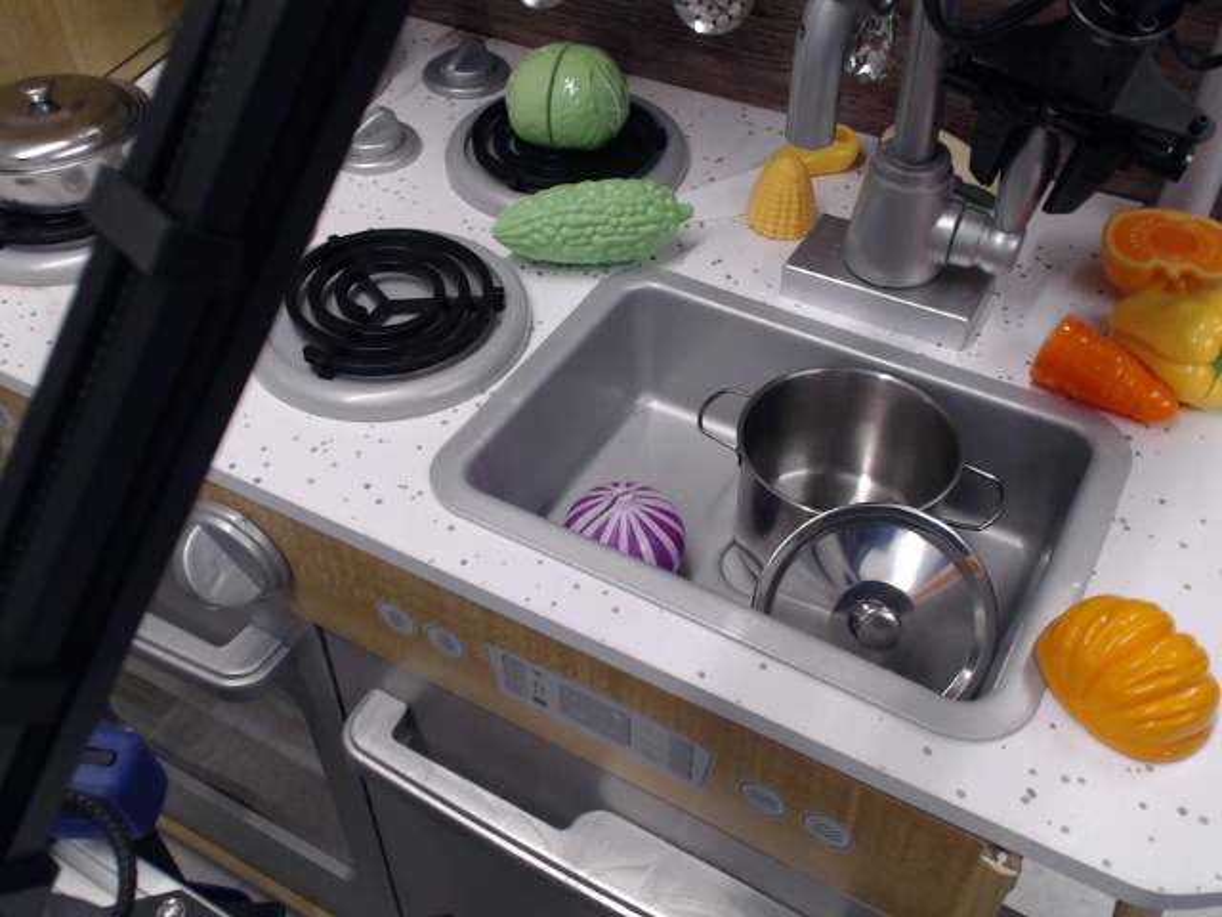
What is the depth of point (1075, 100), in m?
0.445
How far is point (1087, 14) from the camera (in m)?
0.403
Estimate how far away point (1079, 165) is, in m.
0.469
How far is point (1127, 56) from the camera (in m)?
0.452
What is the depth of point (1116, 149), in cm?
45.5
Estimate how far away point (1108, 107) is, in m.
0.443
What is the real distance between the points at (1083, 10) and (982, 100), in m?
0.064
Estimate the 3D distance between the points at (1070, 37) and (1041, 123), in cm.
5.3
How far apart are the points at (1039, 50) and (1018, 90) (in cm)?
3.5
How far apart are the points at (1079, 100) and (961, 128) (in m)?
0.050
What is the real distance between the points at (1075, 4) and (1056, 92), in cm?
4.6
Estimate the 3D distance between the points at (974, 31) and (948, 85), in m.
0.025
